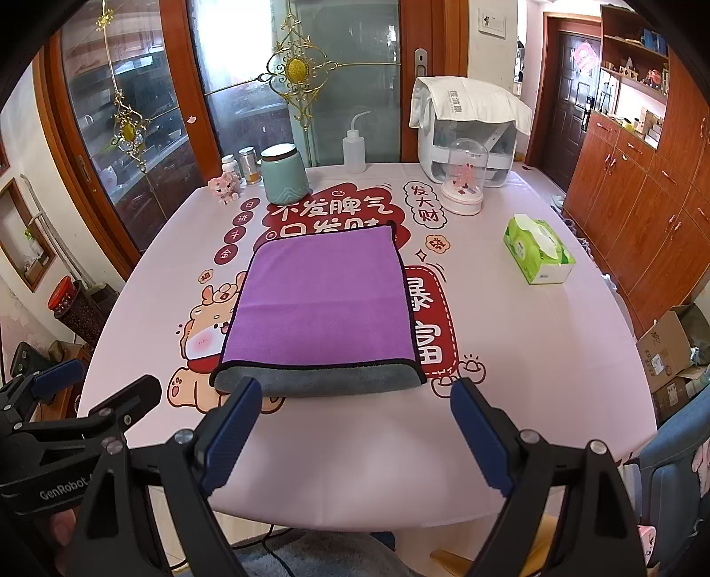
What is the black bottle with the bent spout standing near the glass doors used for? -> The bottle is whitish and translucent, not black; its use isn't clear
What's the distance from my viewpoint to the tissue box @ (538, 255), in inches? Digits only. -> 15.8
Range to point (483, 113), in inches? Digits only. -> 18.5
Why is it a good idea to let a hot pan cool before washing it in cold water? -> Sudden cooling can warp it
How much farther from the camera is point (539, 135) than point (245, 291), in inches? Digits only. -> 66.1
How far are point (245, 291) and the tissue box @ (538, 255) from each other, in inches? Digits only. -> 20.9
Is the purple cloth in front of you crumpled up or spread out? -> Spread out, mostly flat
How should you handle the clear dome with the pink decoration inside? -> Gently, holding it by its base
